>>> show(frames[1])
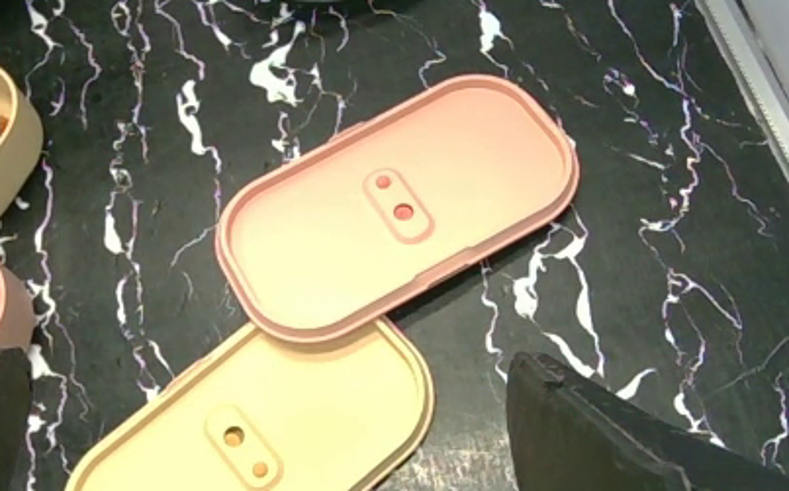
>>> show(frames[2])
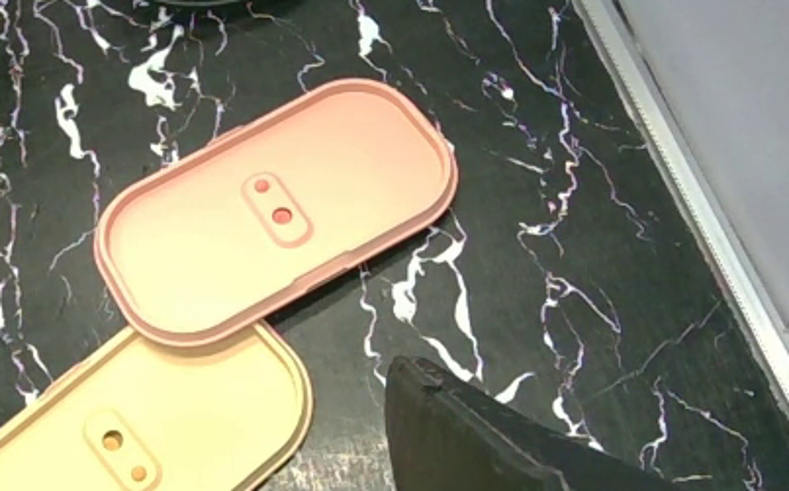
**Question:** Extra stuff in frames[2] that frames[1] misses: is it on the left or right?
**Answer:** Right.

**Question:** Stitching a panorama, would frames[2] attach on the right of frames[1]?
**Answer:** Yes.

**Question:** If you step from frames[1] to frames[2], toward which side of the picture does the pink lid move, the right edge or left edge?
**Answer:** Left edge.

